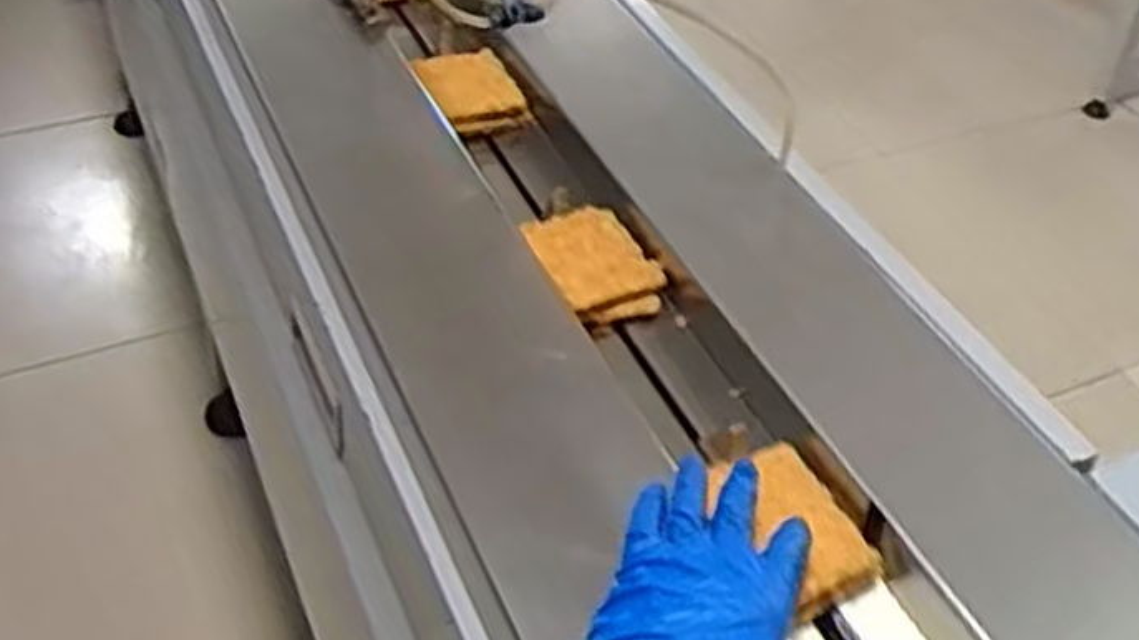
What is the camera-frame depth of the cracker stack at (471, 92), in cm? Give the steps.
Edge pixels: (410, 62), (532, 118)
Physical size parallel to the image plane ≈ 10.7 cm
Size in pixels = sqrt((532 - 410)^2 + (118 - 62)^2) = 134 px
Focal length ≈ 1230 px
Depth = focal length * physical size / size in pixels = 1230 * 10.7 / 134 = 98.2 cm
